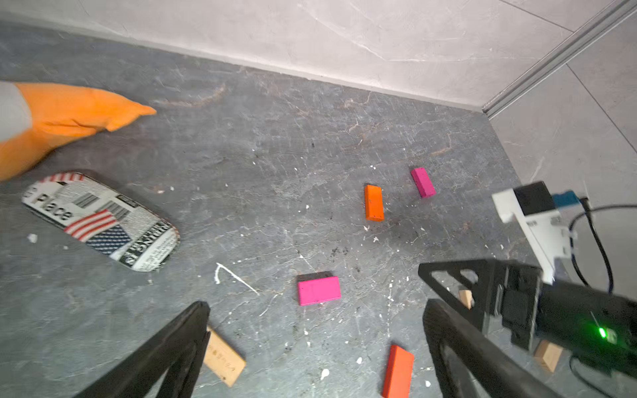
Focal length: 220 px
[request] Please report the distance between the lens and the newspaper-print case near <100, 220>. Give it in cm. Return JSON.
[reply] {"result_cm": 25.3}
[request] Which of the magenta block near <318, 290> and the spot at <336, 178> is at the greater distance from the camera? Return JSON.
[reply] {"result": "spot at <336, 178>"}
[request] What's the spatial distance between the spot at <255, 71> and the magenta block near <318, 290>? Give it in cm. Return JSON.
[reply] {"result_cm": 41.0}
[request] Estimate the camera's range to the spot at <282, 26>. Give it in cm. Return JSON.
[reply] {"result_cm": 44.0}
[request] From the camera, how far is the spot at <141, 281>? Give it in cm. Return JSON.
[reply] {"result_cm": 26.8}
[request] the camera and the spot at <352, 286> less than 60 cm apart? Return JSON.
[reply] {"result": true}
